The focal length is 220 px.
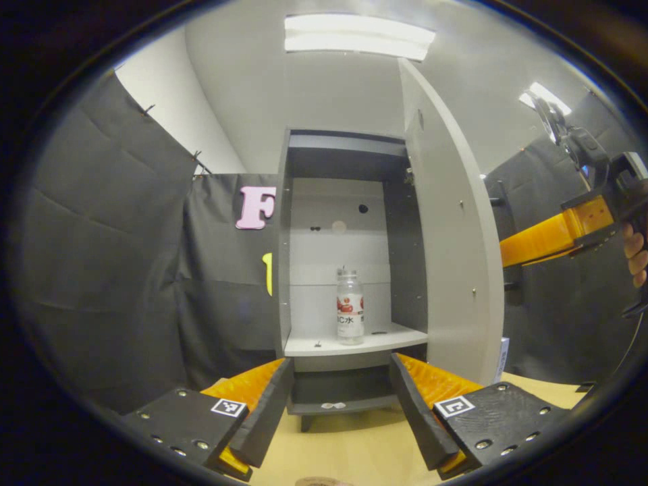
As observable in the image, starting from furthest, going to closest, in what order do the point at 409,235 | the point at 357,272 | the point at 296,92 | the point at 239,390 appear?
the point at 296,92 > the point at 357,272 > the point at 409,235 > the point at 239,390

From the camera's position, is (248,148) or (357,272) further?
(248,148)

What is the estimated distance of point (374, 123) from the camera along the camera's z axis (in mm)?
2435

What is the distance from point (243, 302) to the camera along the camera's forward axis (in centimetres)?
103.9

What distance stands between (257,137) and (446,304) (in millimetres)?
3380

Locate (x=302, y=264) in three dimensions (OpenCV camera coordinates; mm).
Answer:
(-76, 88, 758)

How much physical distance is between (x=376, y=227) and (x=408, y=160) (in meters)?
0.327

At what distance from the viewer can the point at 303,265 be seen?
757mm

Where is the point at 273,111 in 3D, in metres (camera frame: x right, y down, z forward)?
(-0.696, -1.955, 2.292)

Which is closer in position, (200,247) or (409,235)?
(409,235)

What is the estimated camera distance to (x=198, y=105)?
1.773 m

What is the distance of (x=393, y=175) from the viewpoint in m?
0.731

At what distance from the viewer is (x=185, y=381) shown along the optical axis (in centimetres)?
70.0

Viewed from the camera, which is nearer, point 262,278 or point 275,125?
point 262,278

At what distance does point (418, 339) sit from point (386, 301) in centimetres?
31.8

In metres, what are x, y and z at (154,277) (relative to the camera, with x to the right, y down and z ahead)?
(-0.848, 0.187, 0.816)

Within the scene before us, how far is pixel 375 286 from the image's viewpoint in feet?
2.495

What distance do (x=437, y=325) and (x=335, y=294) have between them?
40.9 cm

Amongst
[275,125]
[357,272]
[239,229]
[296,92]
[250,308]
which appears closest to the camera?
[357,272]

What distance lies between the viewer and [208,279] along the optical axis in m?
1.048

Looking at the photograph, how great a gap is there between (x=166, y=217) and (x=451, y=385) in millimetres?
1361

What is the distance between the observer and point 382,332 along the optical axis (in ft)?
1.881

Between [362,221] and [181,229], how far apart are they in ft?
3.512
